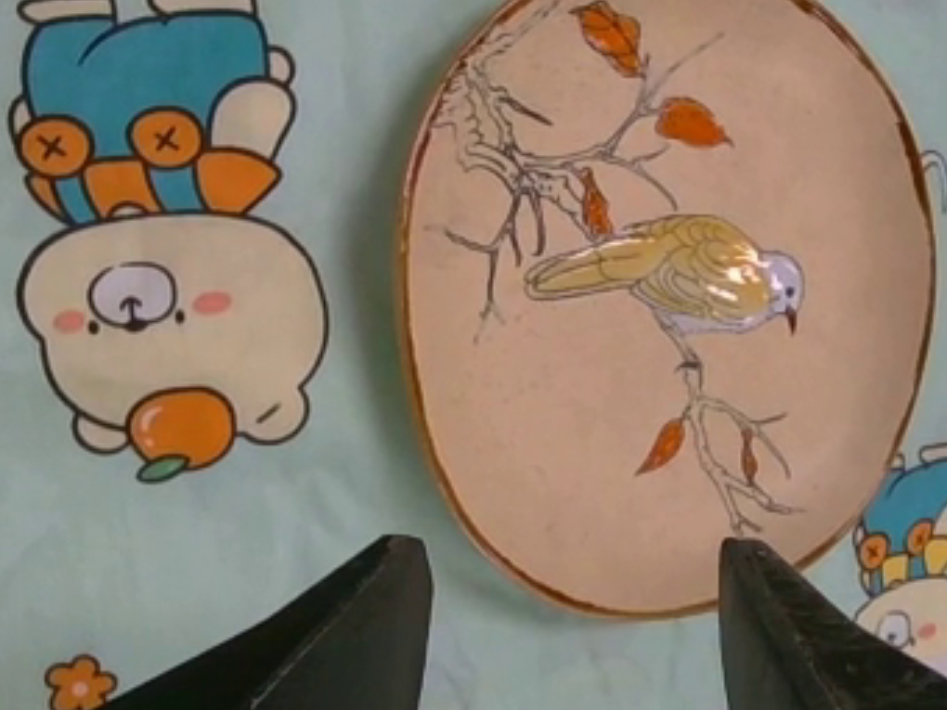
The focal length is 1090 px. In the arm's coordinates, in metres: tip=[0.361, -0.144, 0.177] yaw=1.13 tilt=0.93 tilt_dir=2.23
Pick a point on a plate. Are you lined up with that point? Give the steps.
Plate: at (667, 243)
Spot straight below the gripper: (267, 452)
Gap right in the picture ~ 0.123 m
Gap up in the picture ~ 0.059 m
Picture right, in the arm's axes = (cos(yaw), sin(yaw)) = (cos(1.13), sin(1.13)) = (0.427, 0.904)
Picture up, in the arm's axes = (-sin(yaw), cos(yaw)) = (-0.904, 0.427)
Move = gap right * picture right + gap up * picture up = 0.123 * (0.427, 0.904) + 0.059 * (-0.904, 0.427) = (-0.001, 0.136) m
New position = tip + move = (0.361, -0.144) + (-0.001, 0.136) = (0.360, -0.008) m
Distance to move = sqrt((-0.001)**2 + 0.136**2) = 0.136 m
Lined up (within 0.02 m)? 0.136 >= 0.02, so no
